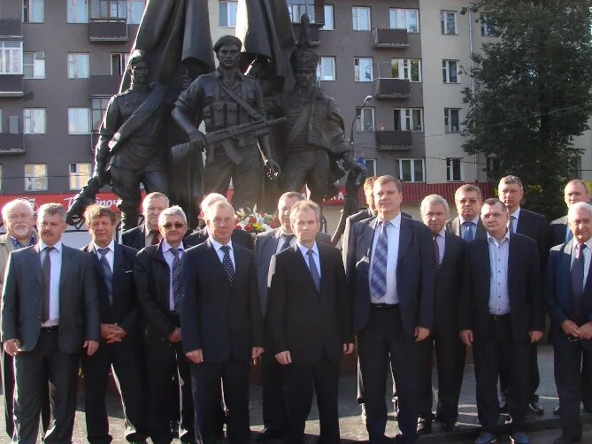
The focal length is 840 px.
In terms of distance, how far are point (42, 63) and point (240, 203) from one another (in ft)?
97.1

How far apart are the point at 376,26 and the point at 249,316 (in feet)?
118

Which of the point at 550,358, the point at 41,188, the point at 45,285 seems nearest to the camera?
the point at 45,285

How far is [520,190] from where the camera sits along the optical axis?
726 centimetres

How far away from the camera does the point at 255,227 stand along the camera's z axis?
28.9 ft

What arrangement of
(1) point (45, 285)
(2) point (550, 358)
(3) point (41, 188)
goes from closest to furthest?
(1) point (45, 285)
(2) point (550, 358)
(3) point (41, 188)

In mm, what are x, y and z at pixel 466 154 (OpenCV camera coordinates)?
(8164, -3233, 39736)

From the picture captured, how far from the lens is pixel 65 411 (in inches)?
237

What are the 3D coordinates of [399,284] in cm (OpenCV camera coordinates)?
(74, 45, 601)

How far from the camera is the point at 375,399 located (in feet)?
20.0

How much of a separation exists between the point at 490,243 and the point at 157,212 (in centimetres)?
266

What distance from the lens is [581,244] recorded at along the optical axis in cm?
637

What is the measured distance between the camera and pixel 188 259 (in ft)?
18.8

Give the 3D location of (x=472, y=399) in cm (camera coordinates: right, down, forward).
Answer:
(161, 163, 770)

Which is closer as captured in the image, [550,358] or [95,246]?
[95,246]

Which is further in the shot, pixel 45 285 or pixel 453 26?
pixel 453 26

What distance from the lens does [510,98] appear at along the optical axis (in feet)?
116

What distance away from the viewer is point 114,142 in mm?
9708

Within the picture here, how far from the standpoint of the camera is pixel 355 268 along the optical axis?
6156mm

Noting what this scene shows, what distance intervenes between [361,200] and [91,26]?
45.7 ft

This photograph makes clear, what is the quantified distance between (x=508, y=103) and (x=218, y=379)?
3180cm

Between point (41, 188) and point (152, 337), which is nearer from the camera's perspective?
point (152, 337)

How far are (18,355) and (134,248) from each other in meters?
1.45
